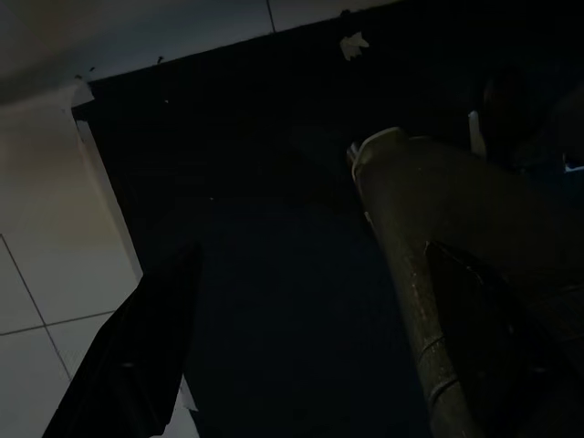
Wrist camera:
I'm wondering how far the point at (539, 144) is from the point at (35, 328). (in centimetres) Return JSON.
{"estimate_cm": 94.6}
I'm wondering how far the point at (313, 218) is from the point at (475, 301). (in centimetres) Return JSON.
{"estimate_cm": 53.0}
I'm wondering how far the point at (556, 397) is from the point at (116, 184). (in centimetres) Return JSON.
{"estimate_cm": 65.8}
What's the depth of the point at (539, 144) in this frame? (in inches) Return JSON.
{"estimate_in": 22.5}
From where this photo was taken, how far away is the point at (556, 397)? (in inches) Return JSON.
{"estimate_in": 2.6}
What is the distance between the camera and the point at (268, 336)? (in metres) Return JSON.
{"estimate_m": 0.664}
